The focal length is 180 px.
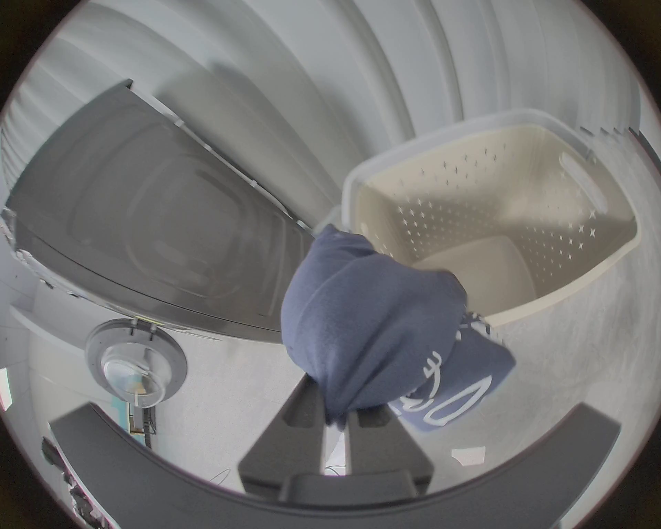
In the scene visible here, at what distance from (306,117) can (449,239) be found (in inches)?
20.34

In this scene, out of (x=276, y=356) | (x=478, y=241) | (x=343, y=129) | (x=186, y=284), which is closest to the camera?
(x=186, y=284)

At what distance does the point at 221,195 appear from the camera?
0.355m

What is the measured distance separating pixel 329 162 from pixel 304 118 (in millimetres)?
159

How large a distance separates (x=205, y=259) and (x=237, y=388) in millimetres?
778

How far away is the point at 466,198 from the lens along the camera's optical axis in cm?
28.6

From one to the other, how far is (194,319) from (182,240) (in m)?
0.142

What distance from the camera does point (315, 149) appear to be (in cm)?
48.3

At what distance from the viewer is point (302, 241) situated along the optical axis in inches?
23.24

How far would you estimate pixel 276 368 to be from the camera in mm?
635

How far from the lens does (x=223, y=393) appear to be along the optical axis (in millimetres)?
746

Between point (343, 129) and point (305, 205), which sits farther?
point (305, 205)

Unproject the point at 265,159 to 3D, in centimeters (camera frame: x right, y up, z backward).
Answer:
(-21.5, 34.7, -52.5)

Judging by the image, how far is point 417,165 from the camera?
246 mm

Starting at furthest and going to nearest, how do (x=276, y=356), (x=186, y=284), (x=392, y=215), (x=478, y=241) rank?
1. (x=276, y=356)
2. (x=478, y=241)
3. (x=392, y=215)
4. (x=186, y=284)

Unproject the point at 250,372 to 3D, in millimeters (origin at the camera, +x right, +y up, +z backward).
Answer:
(-370, -505, -701)

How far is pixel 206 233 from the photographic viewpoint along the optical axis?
309mm

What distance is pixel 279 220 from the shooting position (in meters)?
0.516

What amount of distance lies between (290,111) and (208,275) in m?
0.455

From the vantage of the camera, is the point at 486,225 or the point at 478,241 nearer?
the point at 486,225

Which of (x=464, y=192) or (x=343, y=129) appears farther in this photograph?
(x=343, y=129)

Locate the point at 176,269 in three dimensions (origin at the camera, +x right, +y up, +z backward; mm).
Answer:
(-262, -10, -244)

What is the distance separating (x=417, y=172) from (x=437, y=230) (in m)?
0.185
